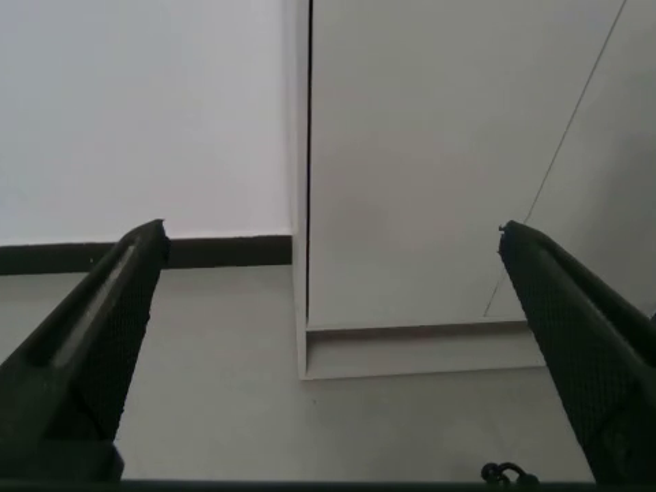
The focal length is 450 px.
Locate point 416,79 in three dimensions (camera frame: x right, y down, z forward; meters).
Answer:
(0.067, -0.129, 0.348)

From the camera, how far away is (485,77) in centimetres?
35.7

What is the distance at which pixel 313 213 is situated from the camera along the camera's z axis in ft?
1.369

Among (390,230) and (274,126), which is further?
(274,126)

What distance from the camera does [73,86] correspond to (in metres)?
0.546

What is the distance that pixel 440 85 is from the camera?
355 millimetres

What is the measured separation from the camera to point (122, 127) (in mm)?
585

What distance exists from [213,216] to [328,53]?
42.5cm

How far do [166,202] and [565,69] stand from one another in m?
0.540

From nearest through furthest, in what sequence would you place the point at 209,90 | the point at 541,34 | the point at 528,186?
the point at 541,34 → the point at 528,186 → the point at 209,90

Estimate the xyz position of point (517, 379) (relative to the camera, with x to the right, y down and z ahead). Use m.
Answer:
(0.271, 0.193, 0.652)

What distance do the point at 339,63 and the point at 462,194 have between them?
17.8cm

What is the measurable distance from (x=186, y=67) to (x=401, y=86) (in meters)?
0.326

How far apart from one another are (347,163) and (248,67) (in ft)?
0.857

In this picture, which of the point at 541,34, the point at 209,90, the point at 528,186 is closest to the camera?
the point at 541,34

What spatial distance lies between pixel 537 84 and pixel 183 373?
0.548m

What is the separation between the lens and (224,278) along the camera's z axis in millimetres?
739

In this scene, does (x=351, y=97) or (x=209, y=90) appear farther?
(x=209, y=90)

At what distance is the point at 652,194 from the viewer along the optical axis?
46.0 centimetres

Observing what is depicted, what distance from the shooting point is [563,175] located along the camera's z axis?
43.1 centimetres

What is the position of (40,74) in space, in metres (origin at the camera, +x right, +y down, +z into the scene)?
(-0.364, -0.217, 0.532)

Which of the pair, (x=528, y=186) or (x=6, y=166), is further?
(x=6, y=166)

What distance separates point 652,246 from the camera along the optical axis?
0.508m
